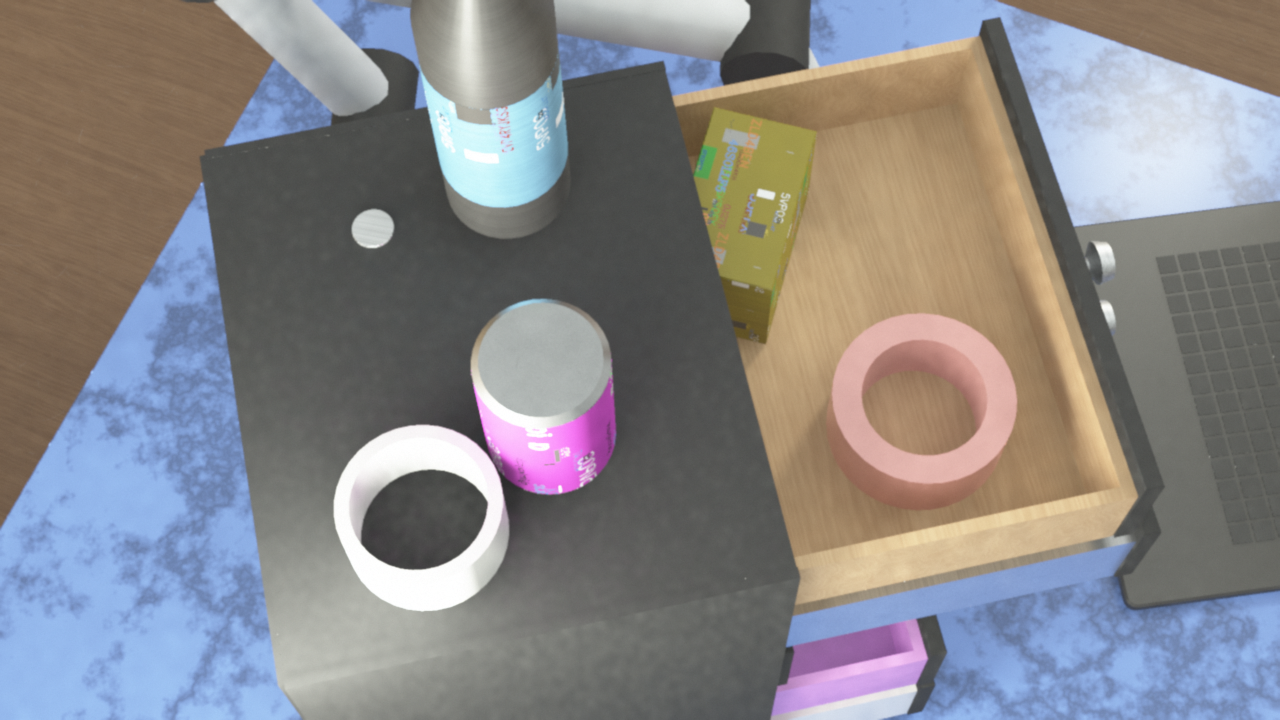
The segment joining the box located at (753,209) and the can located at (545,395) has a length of 10 inches.
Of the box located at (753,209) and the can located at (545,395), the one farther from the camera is the box.
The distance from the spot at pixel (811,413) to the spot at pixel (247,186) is 15 inches.
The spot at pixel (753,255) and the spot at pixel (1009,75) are 8 inches apart.
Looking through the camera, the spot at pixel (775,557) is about 43 inches away.
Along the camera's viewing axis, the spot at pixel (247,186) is 47 inches out.
